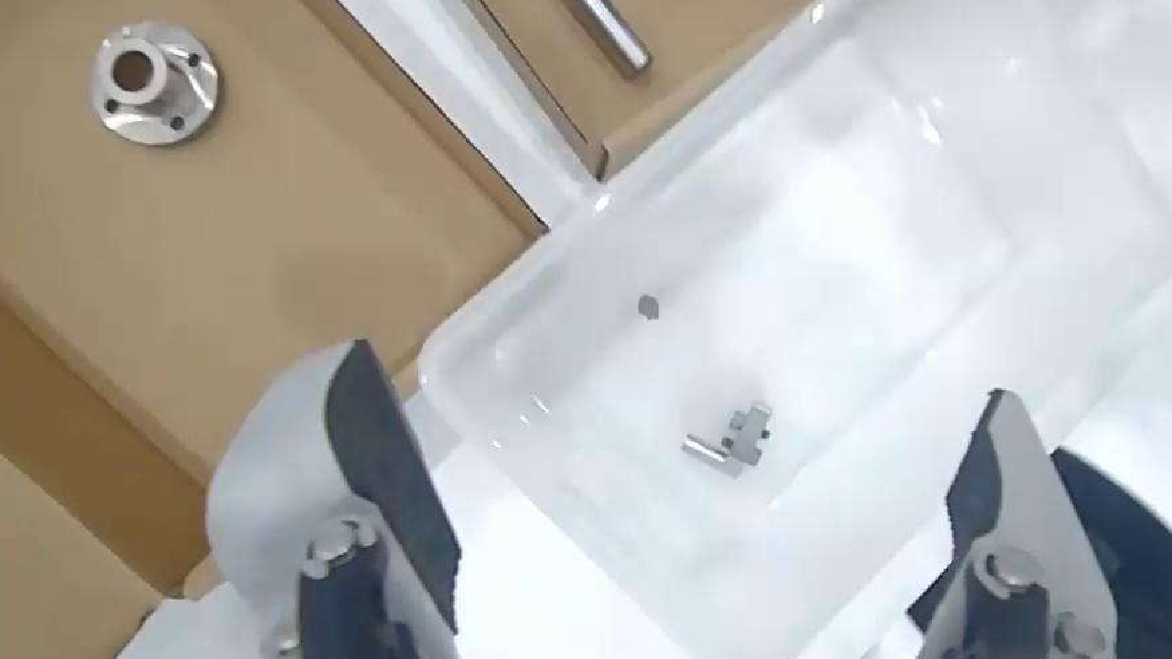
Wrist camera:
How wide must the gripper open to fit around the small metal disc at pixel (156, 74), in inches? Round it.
Maybe 2 inches.
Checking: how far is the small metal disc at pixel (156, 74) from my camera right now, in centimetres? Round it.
Depth: 27 centimetres.
